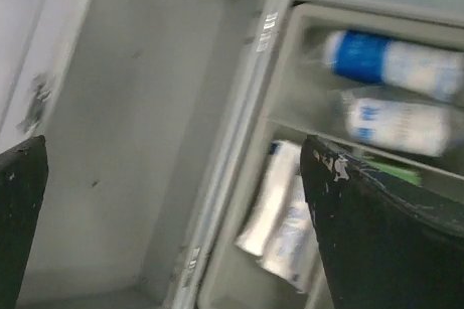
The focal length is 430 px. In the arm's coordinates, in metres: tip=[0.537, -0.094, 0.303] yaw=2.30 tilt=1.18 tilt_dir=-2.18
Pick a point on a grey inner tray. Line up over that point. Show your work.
Grey inner tray: at (250, 302)
Going straight down, the gripper lands at: (326, 179)
Error right in the image ≈ -0.045 m
Error up in the image ≈ -0.091 m
Image right, in the arm's axes = (cos(yaw), sin(yaw)) = (cos(2.30), sin(2.30)) = (-0.666, 0.746)
Image up, in the arm's axes = (-sin(yaw), cos(yaw)) = (-0.746, -0.666)
Move = error right × image right + error up × image up = -0.045 × (-0.666, 0.746) + (-0.091) × (-0.746, -0.666) = (0.098, 0.027) m
New position = tip + move = (0.537, -0.094) + (0.098, 0.027) = (0.635, -0.067) m
Length of the move = √(0.098² + 0.027²) = 0.102 m
Lined up before moving (within 0.02 m)? 0.102 ≥ 0.02, so no
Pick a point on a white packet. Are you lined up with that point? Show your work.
White packet: at (255, 236)
Going straight down, the gripper lands at: (326, 179)
Error right in the image ≈ -0.036 m
Error up in the image ≈ -0.043 m
Image right, in the arm's axes = (cos(yaw), sin(yaw)) = (cos(2.30), sin(2.30)) = (-0.666, 0.746)
Image up, in the arm's axes = (-sin(yaw), cos(yaw)) = (-0.746, -0.666)
Move = error right × image right + error up × image up = -0.036 × (-0.666, 0.746) + (-0.043) × (-0.746, -0.666) = (0.056, 0.002) m
New position = tip + move = (0.537, -0.094) + (0.056, 0.002) = (0.593, -0.092) m
Length of the move = √(0.056² + 0.002²) = 0.056 m
Lined up (within 0.02 m)? 0.056 ≥ 0.02, so no
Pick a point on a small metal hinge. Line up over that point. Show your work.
Small metal hinge: at (41, 86)
Going straight down, the gripper lands at: (326, 179)
Error right in the image ≈ -0.072 m
Error up in the image ≈ 0.032 m
Image right, in the arm's axes = (cos(yaw), sin(yaw)) = (cos(2.30), sin(2.30)) = (-0.666, 0.746)
Image up, in the arm's axes = (-sin(yaw), cos(yaw)) = (-0.746, -0.666)
Move = error right × image right + error up × image up = -0.072 × (-0.666, 0.746) + 0.032 × (-0.746, -0.666) = (0.024, -0.075) m
New position = tip + move = (0.537, -0.094) + (0.024, -0.075) = (0.561, -0.169) m
Length of the move = √(0.024² + (-0.075)²) = 0.079 m
Lined up before moving (within 0.02 m)? 0.079 ≥ 0.02, so no
